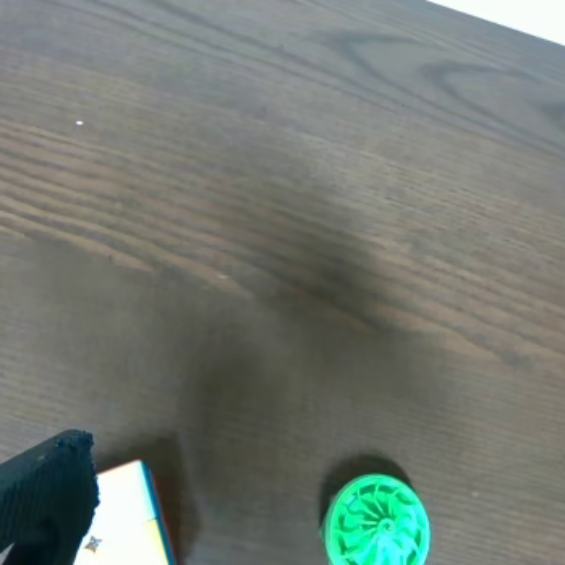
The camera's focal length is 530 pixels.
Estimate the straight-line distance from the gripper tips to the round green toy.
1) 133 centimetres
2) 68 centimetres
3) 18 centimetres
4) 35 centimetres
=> 3
